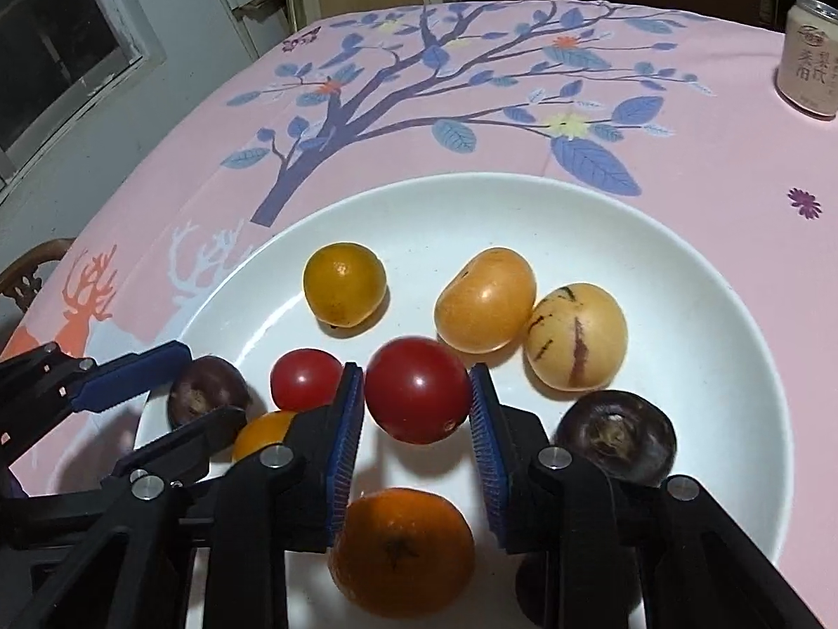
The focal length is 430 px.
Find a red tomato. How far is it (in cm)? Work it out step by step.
Pixel: (416, 385)
Opposite edges: (417, 336), (417, 443)
Size in pixels = 443 - 336 = 107 px
True size ~ 2.9 cm
Distance = focal length * true size / size in pixels = 430 * 2.9 / 107 = 11.7 cm
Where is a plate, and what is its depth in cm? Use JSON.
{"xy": [701, 360], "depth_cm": 13.7}
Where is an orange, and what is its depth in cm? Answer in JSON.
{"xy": [400, 556], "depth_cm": 10.0}
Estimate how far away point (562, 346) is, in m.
0.141
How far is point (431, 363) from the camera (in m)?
0.112
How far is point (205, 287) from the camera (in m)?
0.256
